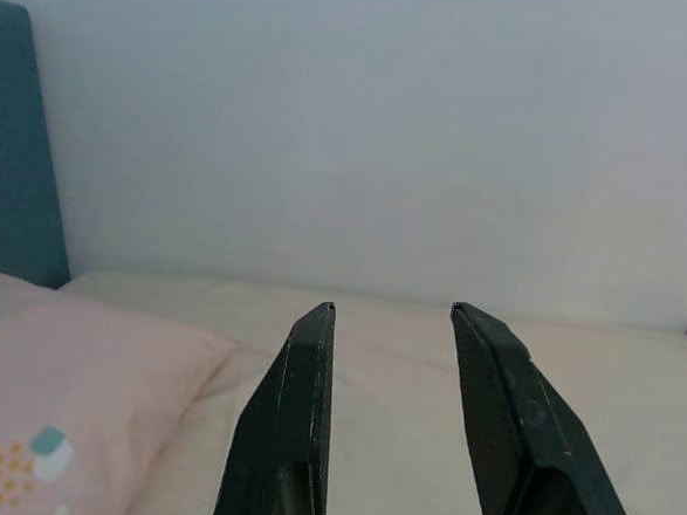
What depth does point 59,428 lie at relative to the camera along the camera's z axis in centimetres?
42.4

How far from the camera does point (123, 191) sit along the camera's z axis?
86.0 centimetres

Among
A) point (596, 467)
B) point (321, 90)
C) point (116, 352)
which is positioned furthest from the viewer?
point (321, 90)

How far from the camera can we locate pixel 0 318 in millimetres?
504

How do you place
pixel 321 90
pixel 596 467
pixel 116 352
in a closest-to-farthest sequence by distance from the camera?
pixel 596 467, pixel 116 352, pixel 321 90

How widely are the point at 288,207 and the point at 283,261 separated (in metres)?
0.11

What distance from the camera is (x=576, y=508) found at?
2.46 inches

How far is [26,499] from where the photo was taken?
0.37 meters

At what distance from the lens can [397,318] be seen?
866mm

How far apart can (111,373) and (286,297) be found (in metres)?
0.41

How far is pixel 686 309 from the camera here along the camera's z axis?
0.94m

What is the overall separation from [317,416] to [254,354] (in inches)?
26.91

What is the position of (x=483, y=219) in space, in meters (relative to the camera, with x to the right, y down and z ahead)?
(0.259, -0.070, 0.871)

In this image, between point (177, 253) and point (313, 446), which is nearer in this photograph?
point (313, 446)

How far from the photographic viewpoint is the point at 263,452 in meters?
0.07

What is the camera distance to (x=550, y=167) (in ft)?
2.73

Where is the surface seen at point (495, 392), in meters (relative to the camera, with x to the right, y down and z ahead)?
(0.026, 0.023, 0.079)

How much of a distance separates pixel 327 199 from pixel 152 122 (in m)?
0.33

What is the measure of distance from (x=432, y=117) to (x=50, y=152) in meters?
0.67

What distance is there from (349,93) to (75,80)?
46.7cm

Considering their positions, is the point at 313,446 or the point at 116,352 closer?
the point at 313,446

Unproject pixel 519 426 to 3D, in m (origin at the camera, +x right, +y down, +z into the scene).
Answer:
(0.027, 0.026, 0.071)

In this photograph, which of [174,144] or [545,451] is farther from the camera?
[174,144]
